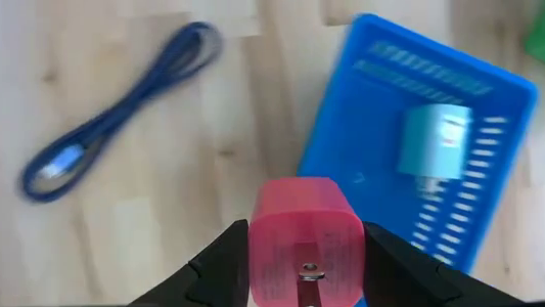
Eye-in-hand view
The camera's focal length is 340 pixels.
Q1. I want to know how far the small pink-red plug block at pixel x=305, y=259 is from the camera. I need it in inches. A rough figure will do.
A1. That's 4 in.

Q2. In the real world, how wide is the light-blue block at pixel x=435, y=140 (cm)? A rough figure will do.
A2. About 4 cm across.

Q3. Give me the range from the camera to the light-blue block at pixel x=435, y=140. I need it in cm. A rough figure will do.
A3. I'd estimate 19 cm.

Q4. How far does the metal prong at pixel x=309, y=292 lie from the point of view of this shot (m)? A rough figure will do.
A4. It's roughly 0.09 m from the lens.

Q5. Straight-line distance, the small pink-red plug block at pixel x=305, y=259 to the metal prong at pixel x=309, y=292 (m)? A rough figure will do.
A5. Around 0.01 m, point to point.

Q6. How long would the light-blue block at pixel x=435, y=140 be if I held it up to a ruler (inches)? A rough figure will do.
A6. 2 in.

